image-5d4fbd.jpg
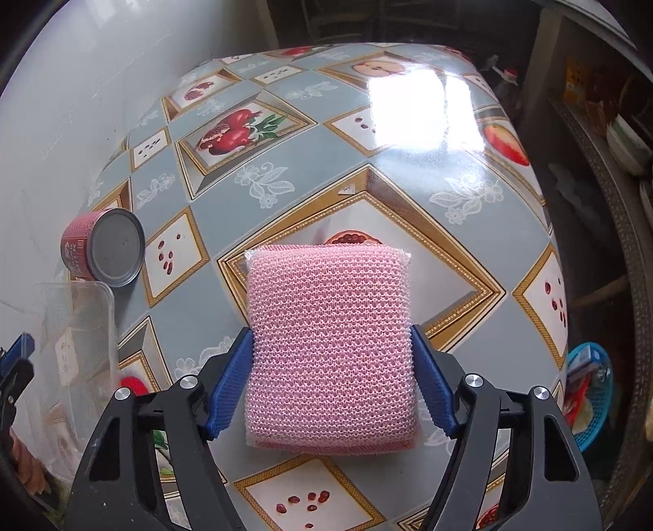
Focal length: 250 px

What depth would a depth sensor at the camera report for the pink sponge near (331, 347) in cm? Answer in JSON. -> {"answer_cm": 10.3}
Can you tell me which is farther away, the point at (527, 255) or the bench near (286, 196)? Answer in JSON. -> {"answer": "bench near (286, 196)"}
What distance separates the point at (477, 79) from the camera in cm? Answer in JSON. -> {"answer_cm": 23.1}
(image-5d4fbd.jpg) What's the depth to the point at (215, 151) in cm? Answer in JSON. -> {"answer_cm": 21.7}
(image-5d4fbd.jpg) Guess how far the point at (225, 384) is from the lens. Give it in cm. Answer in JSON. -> {"answer_cm": 7.4}
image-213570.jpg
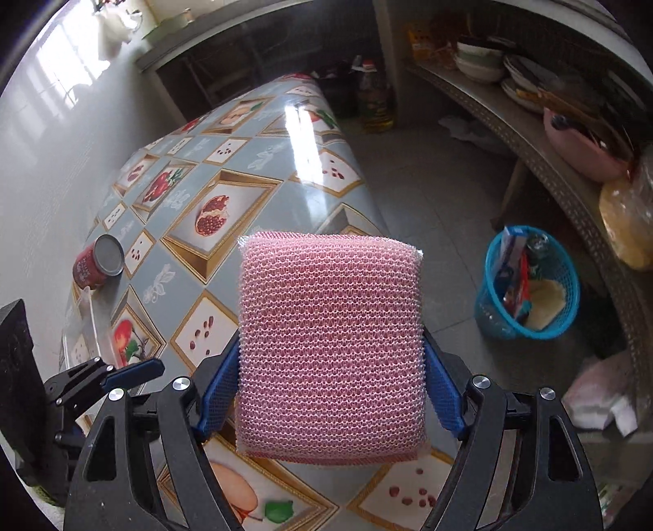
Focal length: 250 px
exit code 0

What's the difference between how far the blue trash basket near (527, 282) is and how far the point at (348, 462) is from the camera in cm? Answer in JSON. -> {"answer_cm": 28.9}
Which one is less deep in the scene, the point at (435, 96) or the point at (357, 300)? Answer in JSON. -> {"answer": "point at (357, 300)"}
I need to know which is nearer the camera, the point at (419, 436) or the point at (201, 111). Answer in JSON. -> {"answer": "point at (419, 436)"}
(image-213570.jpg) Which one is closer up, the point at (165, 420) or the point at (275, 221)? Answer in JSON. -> {"answer": "point at (165, 420)"}
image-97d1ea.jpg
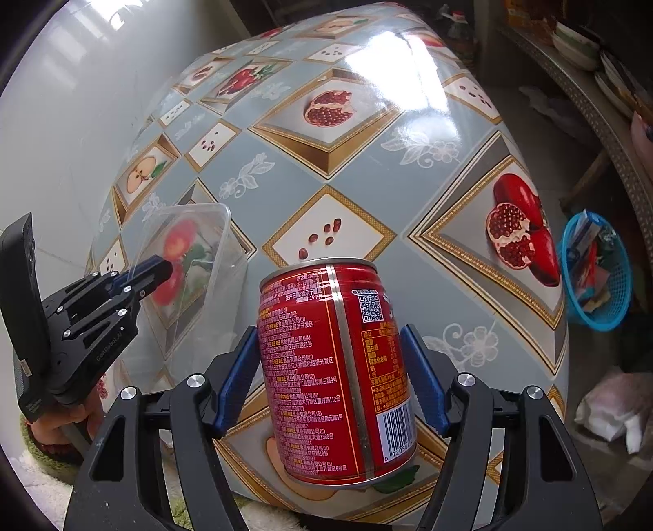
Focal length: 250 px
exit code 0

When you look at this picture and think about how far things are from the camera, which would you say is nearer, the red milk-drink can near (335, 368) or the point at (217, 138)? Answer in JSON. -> {"answer": "red milk-drink can near (335, 368)"}
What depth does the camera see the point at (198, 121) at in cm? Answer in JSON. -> {"answer_cm": 27.9}
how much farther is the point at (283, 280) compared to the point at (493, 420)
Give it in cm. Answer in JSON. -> {"answer_cm": 3.7}
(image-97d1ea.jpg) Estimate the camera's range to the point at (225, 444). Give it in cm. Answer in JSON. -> {"answer_cm": 14.2}
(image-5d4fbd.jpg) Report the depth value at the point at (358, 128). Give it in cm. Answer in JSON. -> {"answer_cm": 20.0}
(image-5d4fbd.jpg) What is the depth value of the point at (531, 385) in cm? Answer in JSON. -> {"answer_cm": 10.3}
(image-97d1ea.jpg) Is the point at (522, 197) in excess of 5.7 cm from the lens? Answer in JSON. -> {"answer": true}
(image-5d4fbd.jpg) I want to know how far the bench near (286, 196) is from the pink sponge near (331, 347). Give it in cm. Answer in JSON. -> {"answer_cm": 12.0}
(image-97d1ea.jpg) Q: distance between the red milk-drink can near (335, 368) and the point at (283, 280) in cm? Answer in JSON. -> {"answer_cm": 3.8}
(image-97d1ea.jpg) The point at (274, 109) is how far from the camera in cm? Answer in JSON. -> {"answer_cm": 23.2}
